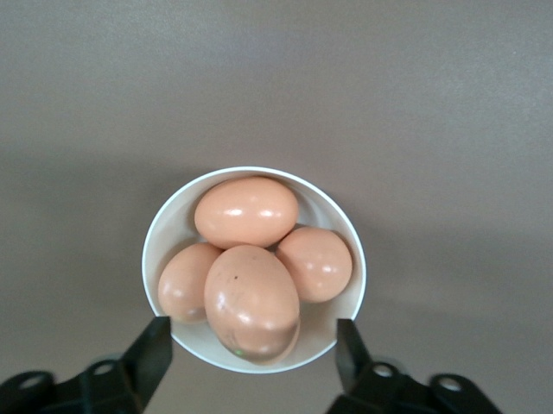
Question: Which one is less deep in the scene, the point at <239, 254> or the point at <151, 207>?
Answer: The point at <239, 254>

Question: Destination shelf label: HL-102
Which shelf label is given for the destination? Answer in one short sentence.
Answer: The destination shelf label is HL-102.

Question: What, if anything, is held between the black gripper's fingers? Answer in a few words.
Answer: Nothing, the fingers are apart

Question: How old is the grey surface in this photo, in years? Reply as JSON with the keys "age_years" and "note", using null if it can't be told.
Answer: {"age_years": null, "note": "The age of the surface can't be told from the photo."}

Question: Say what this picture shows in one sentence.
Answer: A white bowl of brown eggs sits on a plain grey surface, with two black gripper fingers at the bottom of the view.

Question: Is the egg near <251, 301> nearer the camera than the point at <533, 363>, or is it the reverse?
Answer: The egg near <251, 301>

